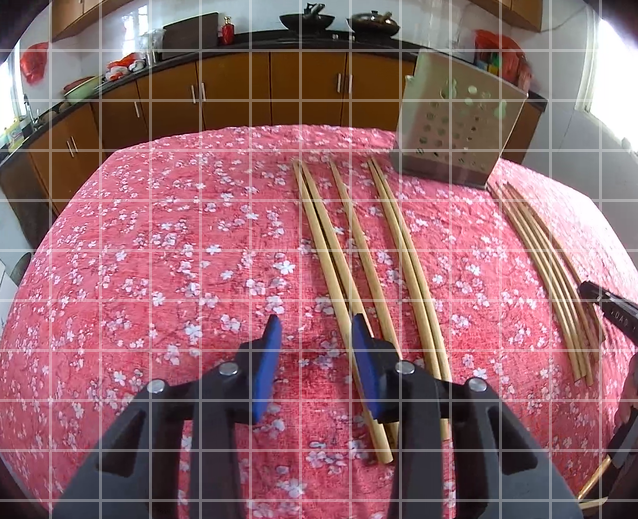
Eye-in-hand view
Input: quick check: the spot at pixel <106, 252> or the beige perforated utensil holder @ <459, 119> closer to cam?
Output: the spot at pixel <106, 252>
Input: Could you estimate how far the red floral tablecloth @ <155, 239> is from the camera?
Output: 17.1 cm
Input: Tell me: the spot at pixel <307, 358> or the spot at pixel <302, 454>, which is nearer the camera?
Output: the spot at pixel <302, 454>
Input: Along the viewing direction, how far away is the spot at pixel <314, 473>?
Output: 8.4 cm
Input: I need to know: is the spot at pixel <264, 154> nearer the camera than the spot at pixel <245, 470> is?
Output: nope
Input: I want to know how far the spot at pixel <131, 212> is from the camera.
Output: 19.3 cm
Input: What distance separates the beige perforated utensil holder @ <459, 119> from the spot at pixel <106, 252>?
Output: 35.5 cm
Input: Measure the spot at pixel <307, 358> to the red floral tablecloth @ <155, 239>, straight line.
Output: 15.1 cm
